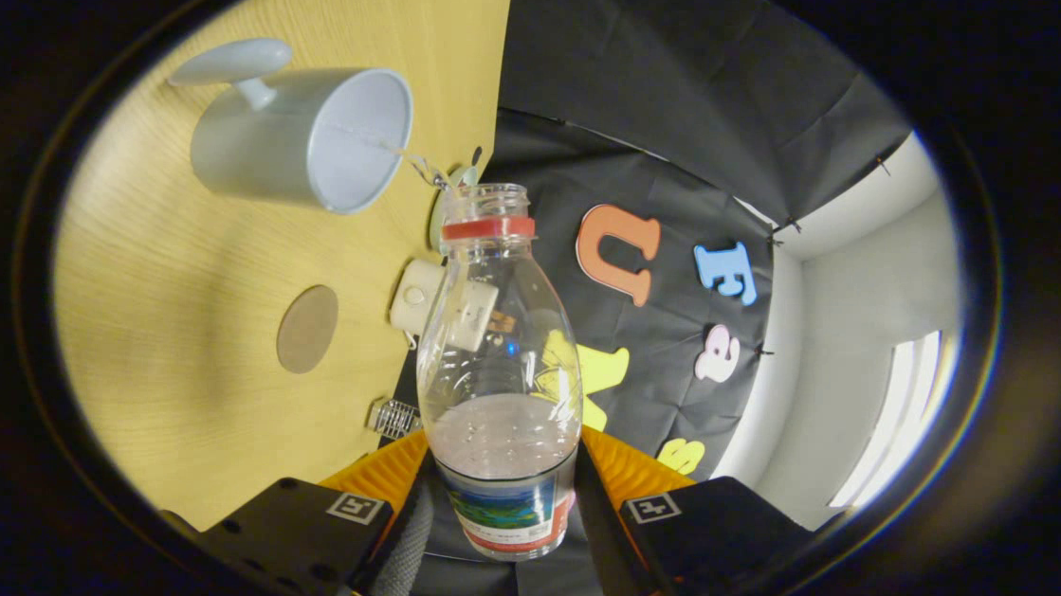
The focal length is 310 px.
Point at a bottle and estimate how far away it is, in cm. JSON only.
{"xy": [499, 374], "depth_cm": 9.2}
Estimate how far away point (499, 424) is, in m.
0.09
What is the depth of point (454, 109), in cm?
49.9
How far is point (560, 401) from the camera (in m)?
0.10
